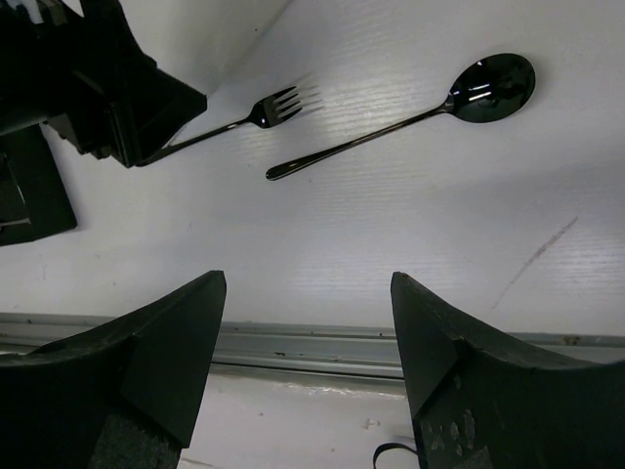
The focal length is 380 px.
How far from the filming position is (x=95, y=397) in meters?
0.07

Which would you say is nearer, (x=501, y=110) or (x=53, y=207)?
(x=501, y=110)

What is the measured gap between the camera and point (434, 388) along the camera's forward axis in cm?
9.3

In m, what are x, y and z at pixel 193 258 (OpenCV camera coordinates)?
(-0.133, 0.028, 0.400)

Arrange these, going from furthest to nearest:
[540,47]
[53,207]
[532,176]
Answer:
[53,207] → [532,176] → [540,47]

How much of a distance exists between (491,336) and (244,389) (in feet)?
1.27

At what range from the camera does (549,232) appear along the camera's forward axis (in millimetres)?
260

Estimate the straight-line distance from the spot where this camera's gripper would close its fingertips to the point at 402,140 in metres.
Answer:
0.17

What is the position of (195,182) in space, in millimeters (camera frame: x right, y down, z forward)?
(-121, -48, 369)

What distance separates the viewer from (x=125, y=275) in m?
0.45

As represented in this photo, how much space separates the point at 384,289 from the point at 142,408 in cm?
25.8

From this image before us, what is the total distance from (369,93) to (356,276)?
0.486ft

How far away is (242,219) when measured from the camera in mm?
360

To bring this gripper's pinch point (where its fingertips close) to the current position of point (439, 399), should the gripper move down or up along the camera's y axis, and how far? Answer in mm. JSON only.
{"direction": "down", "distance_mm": 20}

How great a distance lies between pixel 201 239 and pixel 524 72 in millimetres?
310

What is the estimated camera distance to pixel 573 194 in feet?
0.81

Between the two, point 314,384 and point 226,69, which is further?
point 314,384

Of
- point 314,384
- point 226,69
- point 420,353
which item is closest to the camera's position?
point 420,353

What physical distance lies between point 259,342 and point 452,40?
0.33 m

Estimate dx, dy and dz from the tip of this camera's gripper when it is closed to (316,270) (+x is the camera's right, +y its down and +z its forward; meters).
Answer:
(0.002, 0.015, 0.195)

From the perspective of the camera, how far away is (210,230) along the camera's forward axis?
38.0cm

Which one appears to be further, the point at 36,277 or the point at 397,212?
the point at 36,277

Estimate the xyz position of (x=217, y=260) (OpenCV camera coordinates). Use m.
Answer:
(-0.105, 0.029, 0.388)

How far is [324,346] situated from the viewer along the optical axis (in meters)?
0.37

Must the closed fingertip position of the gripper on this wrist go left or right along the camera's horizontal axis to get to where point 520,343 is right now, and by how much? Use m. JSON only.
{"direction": "right", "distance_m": 0.049}

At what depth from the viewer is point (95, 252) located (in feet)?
1.52

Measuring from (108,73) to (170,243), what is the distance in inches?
9.05
